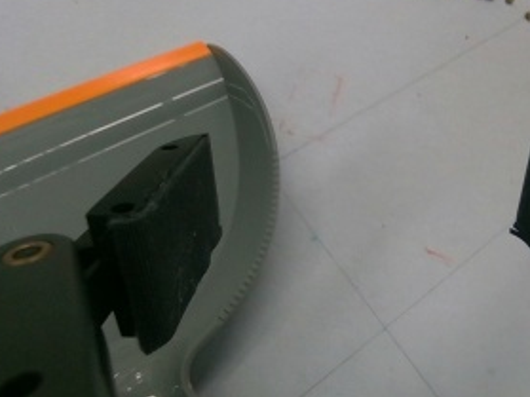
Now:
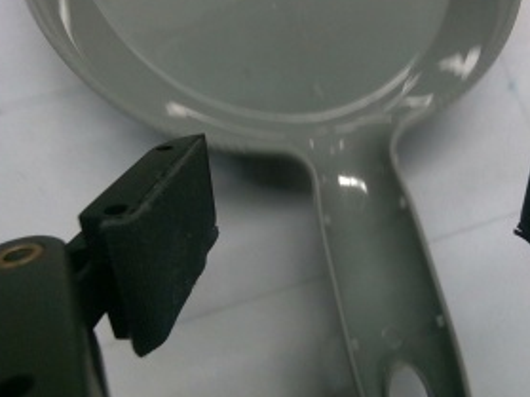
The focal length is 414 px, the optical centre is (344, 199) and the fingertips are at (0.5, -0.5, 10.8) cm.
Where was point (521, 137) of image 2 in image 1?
[336, 284]
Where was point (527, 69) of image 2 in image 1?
[325, 217]
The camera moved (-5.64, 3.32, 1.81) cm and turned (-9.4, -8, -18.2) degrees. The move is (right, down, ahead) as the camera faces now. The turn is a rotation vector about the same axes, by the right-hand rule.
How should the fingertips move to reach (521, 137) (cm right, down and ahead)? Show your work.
Same point in image 1: (336, 284)
Lens distortion: small
With the camera's turn undone = (336, 284) rotated by (9.4, 8, 18.2) degrees = (378, 219)
Parallax in x = 378 - 521 = -143 px
Pixels from centre = 378 - 344 = 34 px
Depth = (focal length * move right - pixels from centre * move ahead) / parallax = (414 * (-5.64) - 34 * 1.81) / (-143) = (-2334.96 - 61.54) / (-143) = -2396.5 / (-143) = 16.8 cm
Right of the camera = (x - centre x) * depth / focal length = (521 - 344) * 16.8 / 414 = 7.2 cm
Down from the camera = (y - centre y) * depth / focal length = (137 - 199) * 16.8 / 414 = -2.5 cm
From the fingertips = (right, down, depth) - fingertips = (7.2, -2.5, 16.8) - (0.5, -0.5, 10.8) = (6.7, -2.0, 6.0) cm
Would closing now pinch that exact spot? no
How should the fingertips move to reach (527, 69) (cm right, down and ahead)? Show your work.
Same point in image 1: (325, 217)
Lens distortion: small
With the camera's turn undone = (325, 217) rotated by (9.4, 8, 18.2) degrees = (388, 152)
Parallax in x = 388 - 527 = -139 px
Pixels from centre = 388 - 344 = 44 px
Depth = (focal length * move right - pixels from centre * move ahead) / parallax = (414 * (-5.64) - 44 * 1.81) / (-139) = (-2334.96 - 79.64) / (-139) = -2414.6 / (-139) = 17.4 cm
Right of the camera = (x - centre x) * depth / focal length = (527 - 344) * 17.4 / 414 = 7.7 cm
Down from the camera = (y - centre y) * depth / focal length = (69 - 199) * 17.4 / 414 = -5.5 cm
From the fingertips = (right, down, depth) - fingertips = (7.7, -5.5, 17.4) - (0.5, -0.5, 10.8) = (7.2, -5.0, 6.6) cm
Would closing now pinch that exact spot? no
